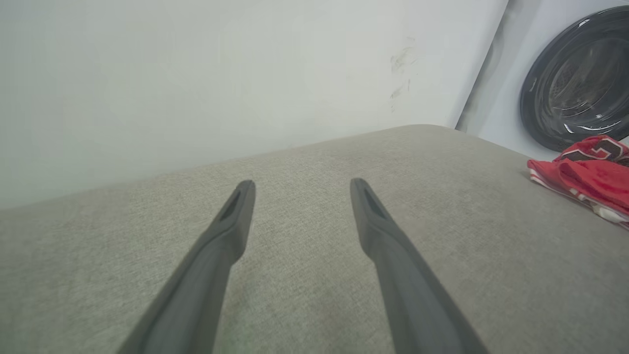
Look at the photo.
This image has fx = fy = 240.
Input: I want to know how far point (x=530, y=181) is from the camera.
Output: 32.9 cm
Input: Is the pale wall at (x=196, y=73) less than 80 cm out from the lens? True or false?
Output: True
Input: Pick the nearer of point (x=404, y=284) and point (x=392, y=173).
Output: Point (x=404, y=284)
Input: hey which is further back, point (x=560, y=219) or point (x=157, y=89)
Output: Point (x=157, y=89)
